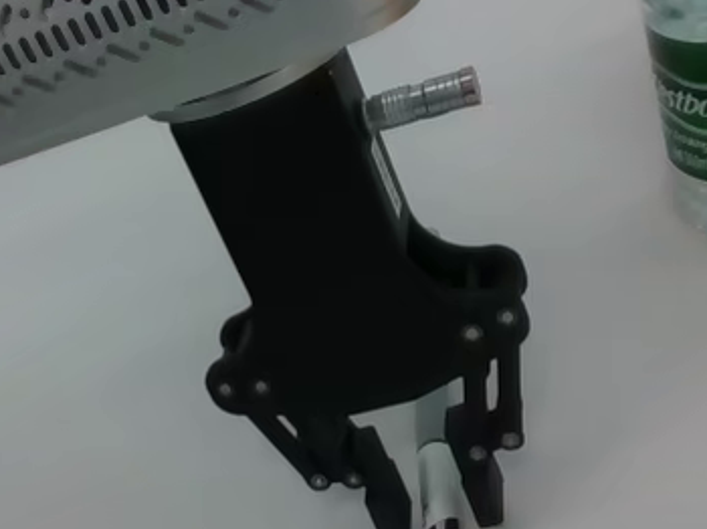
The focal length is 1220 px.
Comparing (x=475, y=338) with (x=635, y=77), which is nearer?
(x=475, y=338)

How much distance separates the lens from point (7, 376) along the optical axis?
498 millimetres

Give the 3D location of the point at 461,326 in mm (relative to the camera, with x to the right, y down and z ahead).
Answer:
(27, 15, 304)

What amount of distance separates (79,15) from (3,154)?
3.8 cm

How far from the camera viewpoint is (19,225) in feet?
1.957

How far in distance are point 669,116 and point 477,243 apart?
0.297 ft

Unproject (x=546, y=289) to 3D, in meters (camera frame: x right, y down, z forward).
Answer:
(0.068, 0.009, 0.441)

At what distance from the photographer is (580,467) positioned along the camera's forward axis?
372 millimetres

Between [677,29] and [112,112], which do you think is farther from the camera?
[677,29]

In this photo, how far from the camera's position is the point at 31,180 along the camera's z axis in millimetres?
630

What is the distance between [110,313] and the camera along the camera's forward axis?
512 millimetres

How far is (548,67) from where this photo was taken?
1.846 ft

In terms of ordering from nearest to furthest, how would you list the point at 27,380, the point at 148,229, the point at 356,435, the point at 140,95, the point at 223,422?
1. the point at 140,95
2. the point at 356,435
3. the point at 223,422
4. the point at 27,380
5. the point at 148,229

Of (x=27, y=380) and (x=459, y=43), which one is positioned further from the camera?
(x=459, y=43)

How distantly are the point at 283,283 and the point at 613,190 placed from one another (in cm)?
21.6

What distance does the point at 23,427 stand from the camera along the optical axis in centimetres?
46.7

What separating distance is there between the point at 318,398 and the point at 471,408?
1.74 inches

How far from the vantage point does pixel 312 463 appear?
345mm

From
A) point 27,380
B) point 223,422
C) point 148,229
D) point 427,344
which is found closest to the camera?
point 427,344

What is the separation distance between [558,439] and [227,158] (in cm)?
16.1

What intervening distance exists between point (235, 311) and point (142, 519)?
10.7 cm

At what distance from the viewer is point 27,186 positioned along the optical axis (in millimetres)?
626

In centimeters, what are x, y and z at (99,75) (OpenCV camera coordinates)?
(-5.0, -3.7, 23.9)
